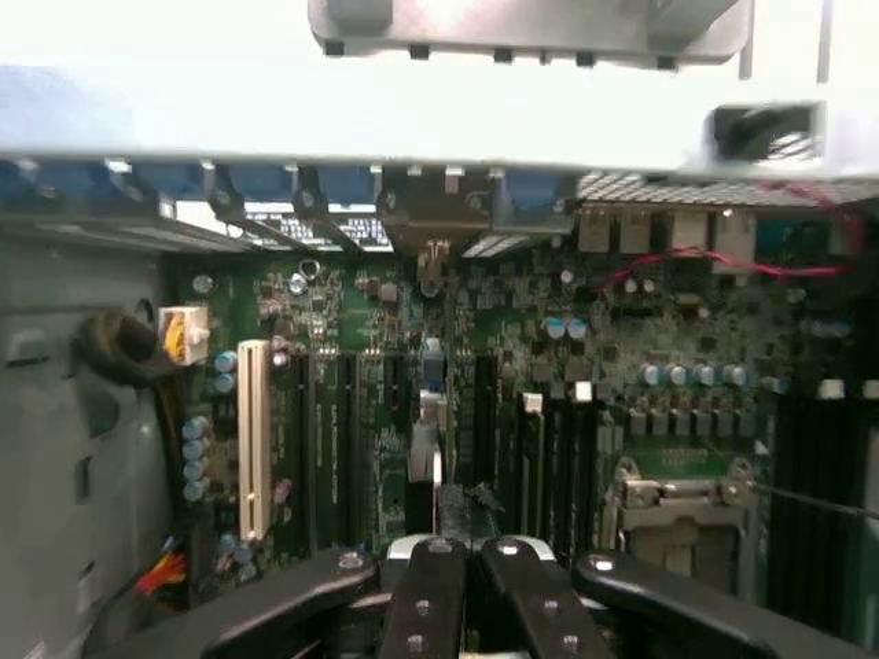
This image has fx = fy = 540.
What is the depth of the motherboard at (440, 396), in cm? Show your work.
Physical span ~ 27.2 cm
Edge pixels: (188, 387), (775, 408)
Span in the image = sqrt((775 - 188)**2 + (408 - 387)**2) = 587 px
Distance from the camera = focal length * physical span / span in the image = 540 * 27.2 / 587 = 25.0 cm
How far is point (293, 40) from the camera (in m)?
0.25
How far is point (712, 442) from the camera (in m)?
0.25
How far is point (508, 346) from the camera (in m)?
0.25
